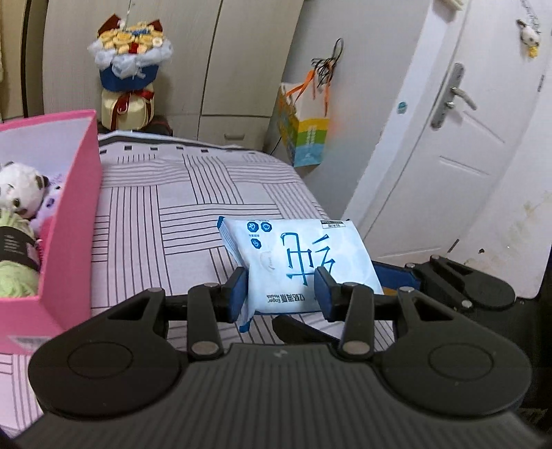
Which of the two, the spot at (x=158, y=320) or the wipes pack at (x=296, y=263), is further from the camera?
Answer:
The wipes pack at (x=296, y=263) is further.
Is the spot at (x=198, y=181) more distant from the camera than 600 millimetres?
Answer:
No
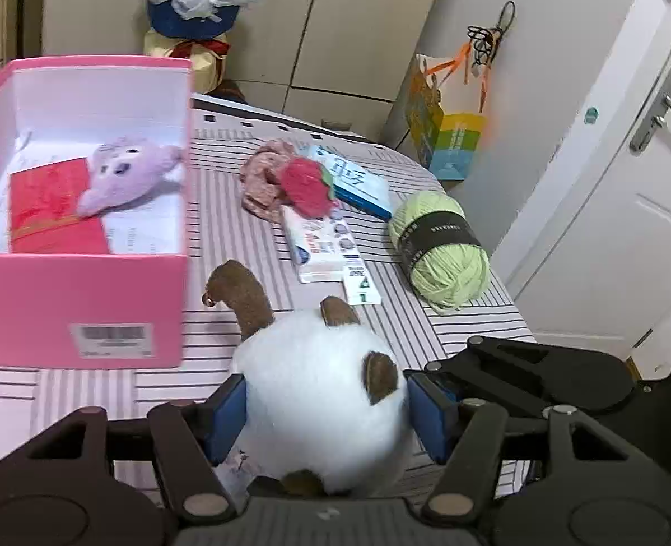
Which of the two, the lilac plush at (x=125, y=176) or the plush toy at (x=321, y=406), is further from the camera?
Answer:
The lilac plush is further.
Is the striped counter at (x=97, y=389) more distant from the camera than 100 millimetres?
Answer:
Yes
